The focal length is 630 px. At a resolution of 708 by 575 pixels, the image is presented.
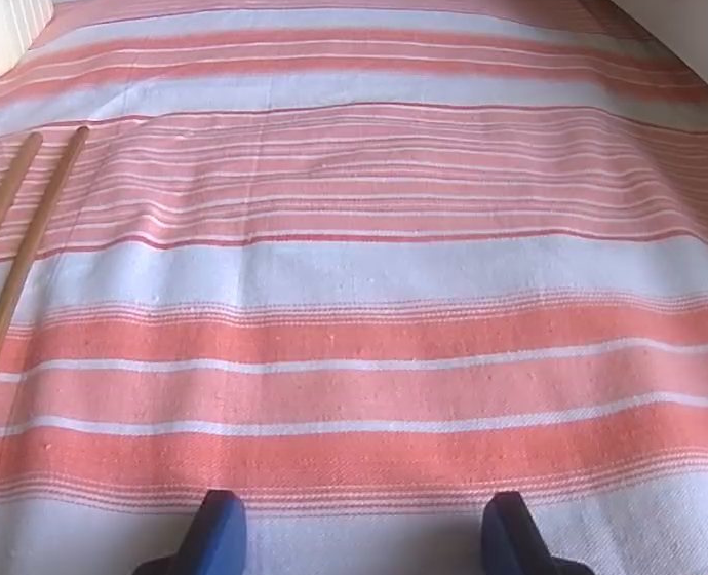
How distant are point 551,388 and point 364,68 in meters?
0.177

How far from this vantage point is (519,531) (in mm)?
97

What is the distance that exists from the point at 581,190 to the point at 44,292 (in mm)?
173

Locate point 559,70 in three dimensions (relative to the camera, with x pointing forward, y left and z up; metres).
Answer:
(0.274, -0.096, 0.103)

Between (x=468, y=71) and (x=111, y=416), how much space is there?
0.689 ft

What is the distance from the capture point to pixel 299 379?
0.479 feet

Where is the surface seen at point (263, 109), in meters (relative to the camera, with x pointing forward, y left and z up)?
(0.240, 0.036, 0.070)

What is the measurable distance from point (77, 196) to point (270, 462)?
0.415 feet

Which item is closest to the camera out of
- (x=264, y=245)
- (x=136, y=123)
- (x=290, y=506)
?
(x=290, y=506)

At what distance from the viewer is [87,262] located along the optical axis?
177mm

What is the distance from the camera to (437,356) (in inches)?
5.95

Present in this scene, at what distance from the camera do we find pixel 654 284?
0.547 ft

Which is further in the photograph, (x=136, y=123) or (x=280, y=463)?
(x=136, y=123)

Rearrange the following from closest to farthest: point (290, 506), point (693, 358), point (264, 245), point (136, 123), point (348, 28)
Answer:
1. point (290, 506)
2. point (693, 358)
3. point (264, 245)
4. point (136, 123)
5. point (348, 28)

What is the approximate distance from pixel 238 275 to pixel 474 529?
0.093 m

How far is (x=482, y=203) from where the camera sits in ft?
0.642

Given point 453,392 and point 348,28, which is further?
point 348,28

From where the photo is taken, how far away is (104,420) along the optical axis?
13.7 cm

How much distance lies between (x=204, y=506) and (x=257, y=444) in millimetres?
29

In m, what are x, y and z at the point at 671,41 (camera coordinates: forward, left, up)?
(0.276, -0.161, 0.129)

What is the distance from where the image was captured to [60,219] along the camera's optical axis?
0.194 metres

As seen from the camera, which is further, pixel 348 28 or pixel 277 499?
pixel 348 28

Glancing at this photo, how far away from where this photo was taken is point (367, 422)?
138 millimetres
